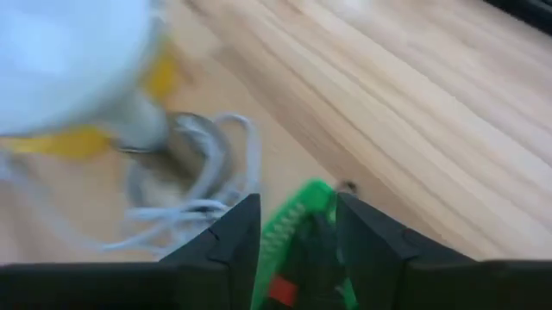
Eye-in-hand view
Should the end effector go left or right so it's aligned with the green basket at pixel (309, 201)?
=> right
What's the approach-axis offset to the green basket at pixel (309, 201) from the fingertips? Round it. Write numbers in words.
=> seven centimetres
